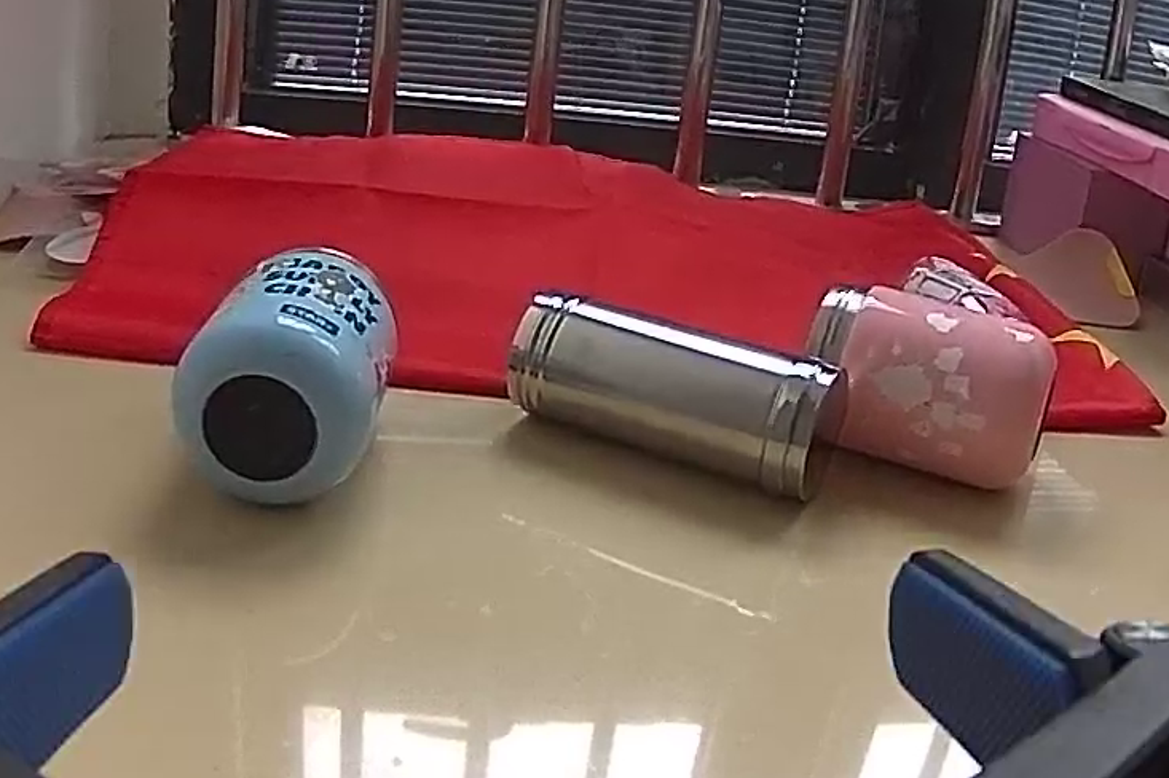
Question: For someone behind the camera facing the same way, is the pink cup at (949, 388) on their right-hand side?
(A) no
(B) yes
Answer: (B) yes

Question: Assuming grippers parked at each side edge of the image and the closer one picks things up, will the right gripper pick up the pink cup?
(A) yes
(B) no
Answer: (A) yes

